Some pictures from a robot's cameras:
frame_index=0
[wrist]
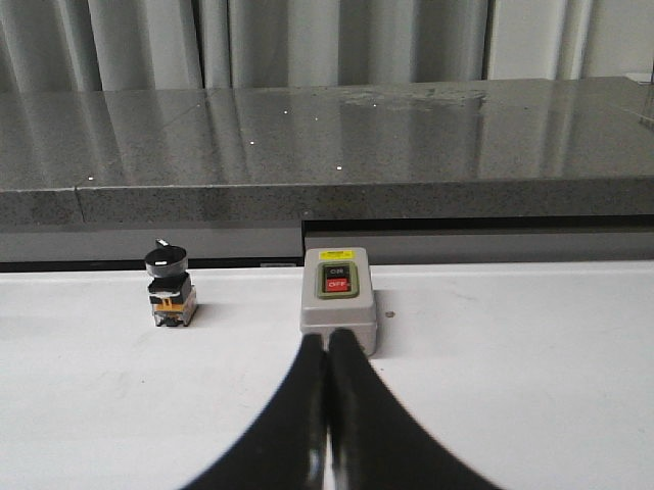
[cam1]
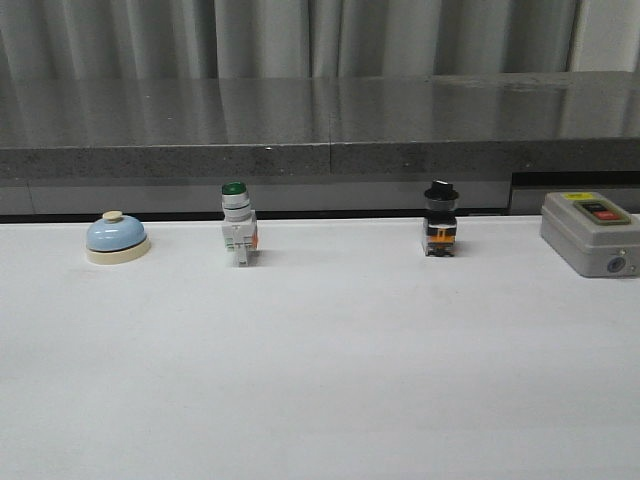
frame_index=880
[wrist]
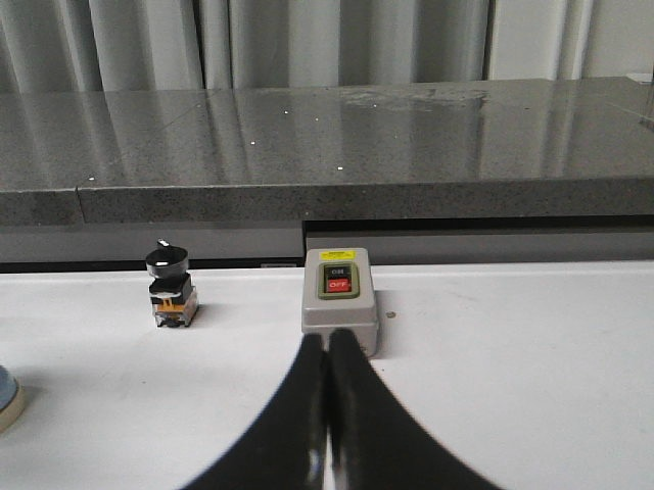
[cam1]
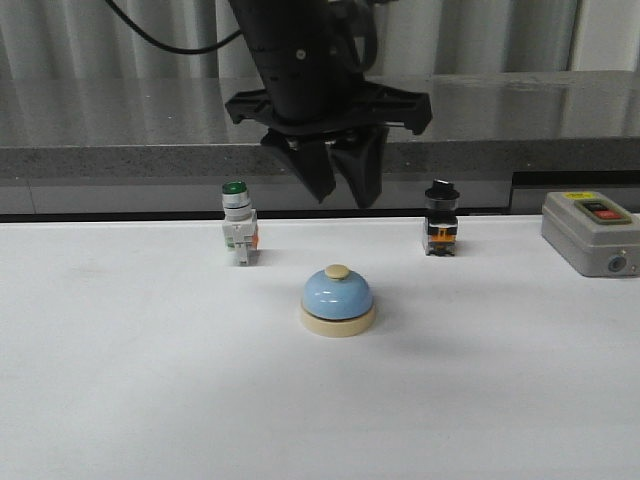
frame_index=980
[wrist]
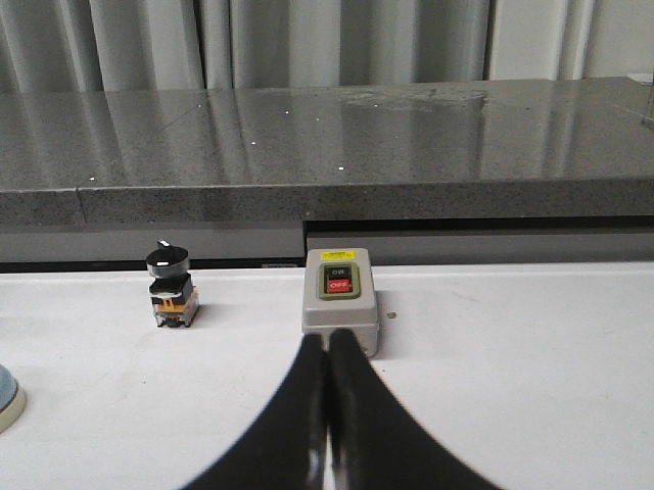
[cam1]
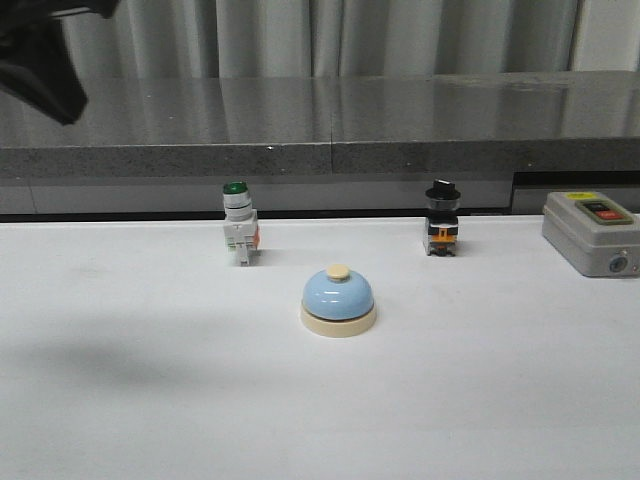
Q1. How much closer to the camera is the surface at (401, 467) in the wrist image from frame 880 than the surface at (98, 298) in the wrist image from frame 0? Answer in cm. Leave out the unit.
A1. 43.1

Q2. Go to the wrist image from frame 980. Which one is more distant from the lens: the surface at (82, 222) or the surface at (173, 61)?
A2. surface at (173, 61)

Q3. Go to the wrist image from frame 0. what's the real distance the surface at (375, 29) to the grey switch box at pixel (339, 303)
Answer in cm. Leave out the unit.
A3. 84.7

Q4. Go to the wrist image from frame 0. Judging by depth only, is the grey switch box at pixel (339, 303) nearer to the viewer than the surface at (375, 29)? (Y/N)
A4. Y

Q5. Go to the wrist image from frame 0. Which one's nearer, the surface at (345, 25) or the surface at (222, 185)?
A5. surface at (222, 185)

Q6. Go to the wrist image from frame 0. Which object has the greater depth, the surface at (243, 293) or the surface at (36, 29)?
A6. surface at (36, 29)

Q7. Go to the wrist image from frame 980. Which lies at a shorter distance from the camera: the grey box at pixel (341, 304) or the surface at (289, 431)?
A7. surface at (289, 431)

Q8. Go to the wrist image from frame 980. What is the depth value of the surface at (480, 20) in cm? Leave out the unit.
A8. 100.6

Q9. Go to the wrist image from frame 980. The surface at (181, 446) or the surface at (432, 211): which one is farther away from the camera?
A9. surface at (432, 211)

